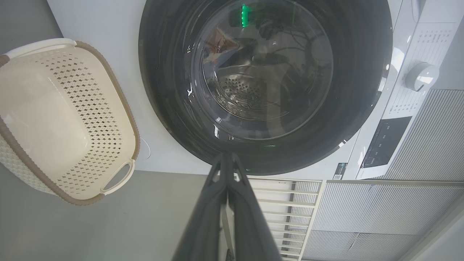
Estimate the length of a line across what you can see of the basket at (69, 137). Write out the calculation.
Actual size ≈ 27.3 cm
Edge pixels: (69, 39), (69, 202)
Size in pixels = 202 - 39 = 163 px
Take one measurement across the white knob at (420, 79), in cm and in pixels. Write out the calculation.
Actual size ≈ 4.7 cm
Edge pixels: (416, 91), (427, 63)
Size in pixels = √((427 - 416)² + (91 - 63)²) = 30 px
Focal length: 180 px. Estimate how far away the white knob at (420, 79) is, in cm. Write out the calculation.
Distance from the camera = focal length × actual size / size in pixels = 180 × 4.7 / 30 = 28.2 cm
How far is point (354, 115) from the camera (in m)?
0.328
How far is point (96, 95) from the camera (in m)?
0.386
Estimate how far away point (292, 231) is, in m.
0.663
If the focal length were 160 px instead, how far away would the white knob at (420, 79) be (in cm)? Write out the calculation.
Distance from the camera = focal length × actual size / size in pixels = 160 × 4.7 / 30 = 25.1 cm
